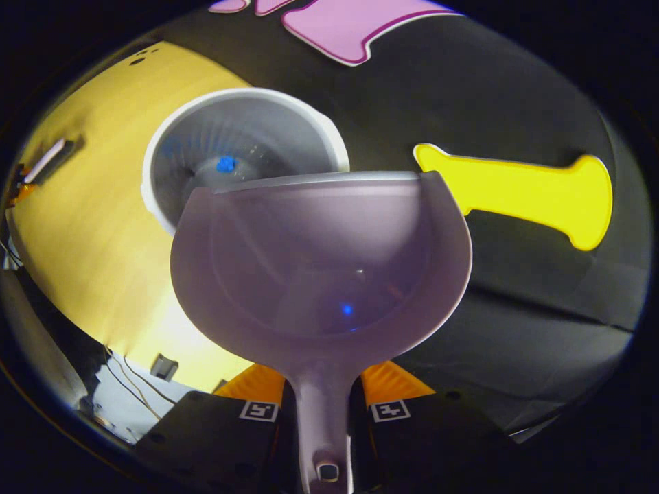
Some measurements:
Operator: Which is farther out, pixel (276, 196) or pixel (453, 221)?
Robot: pixel (276, 196)
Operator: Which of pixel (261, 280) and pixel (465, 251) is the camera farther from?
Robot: pixel (261, 280)
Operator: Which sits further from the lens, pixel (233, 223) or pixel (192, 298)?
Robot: pixel (233, 223)
